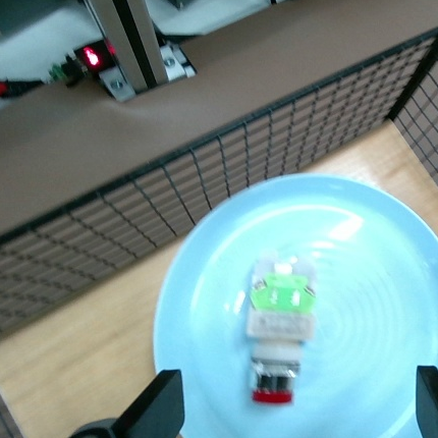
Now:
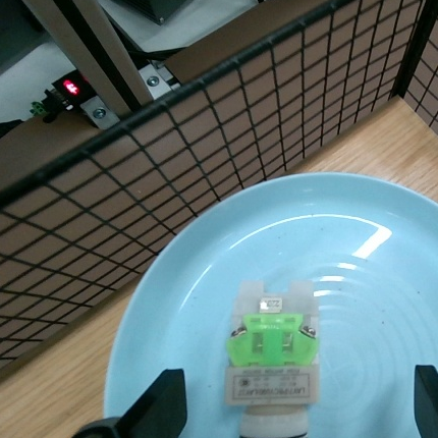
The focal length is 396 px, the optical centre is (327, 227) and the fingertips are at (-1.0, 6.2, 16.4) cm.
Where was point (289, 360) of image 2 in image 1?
[295, 309]
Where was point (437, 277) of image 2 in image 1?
[403, 264]
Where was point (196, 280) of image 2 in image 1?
[223, 247]
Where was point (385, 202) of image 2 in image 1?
[372, 203]
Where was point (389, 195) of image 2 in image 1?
[376, 198]
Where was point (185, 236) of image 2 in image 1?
[221, 212]
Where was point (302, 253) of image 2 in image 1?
[304, 233]
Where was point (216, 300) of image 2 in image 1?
[237, 263]
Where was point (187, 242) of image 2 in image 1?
[222, 217]
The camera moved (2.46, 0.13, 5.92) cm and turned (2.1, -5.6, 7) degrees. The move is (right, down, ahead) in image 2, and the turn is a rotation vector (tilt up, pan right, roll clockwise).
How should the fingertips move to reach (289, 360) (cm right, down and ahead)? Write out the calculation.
In image 1: (295, 309)
Lens distortion: small
Without the rotation = (295, 309) rotated by (-2.1, 5.6, -7) degrees = (345, 325)
Disparity in x = 345 − 289 = 56 px
Pixels from centre = 345 − 327 = 18 px
Depth = (focal length × move right − pixels from centre × move ahead) / disparity = (396 × 2.46 − 18 × 5.92) / 56 = (974.16 − 106.56) / 56 = 867.6 / 56 = 15.5 cm
Right of the camera = (x − centre x) × depth / focal length = (289 − 327) × 15.5 / 396 = -1.5 cm
Down from the camera = (y − centre y) × depth / focal length = (360 − 227) × 15.5 / 396 = 5.2 cm
Offset = (right, down, depth) − fingertips = (-1.5, 5.2, 15.5) − (-1.0, 6.2, 16.4) = (-0.5, -1.0, -0.9) cm
Would closing now pinch that exact spot? maybe
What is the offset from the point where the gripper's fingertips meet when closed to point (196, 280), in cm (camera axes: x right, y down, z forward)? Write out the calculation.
In image 1: (223, 247)
Lens distortion: small
Without the rotation = (223, 247) rotated by (-2.1, 5.6, -7) degrees = (267, 271)
Disparity in x = 267 − 196 = 71 px
Pixels from centre = 267 − 327 = -60 px
Depth = (focal length × move right − pixels from centre × move ahead) / disparity = (396 × 2.46 − (-60) × 5.92) / 71 = (974.16 − (-355.2)) / 71 = 1329.36 / 71 = 18.7 cm
Right of the camera = (x − centre x) × depth / focal length = (196 − 327) × 18.7 / 396 = -6.2 cm
Down from the camera = (y − centre y) × depth / focal length = (280 − 227) × 18.7 / 396 = 2.5 cm
Offset = (right, down, depth) − fingertips = (-6.2, 2.5, 18.7) − (-1.0, 6.2, 16.4) = (-5.2, -3.7, 2.3) cm
Would closing now pinch that exact spot? no
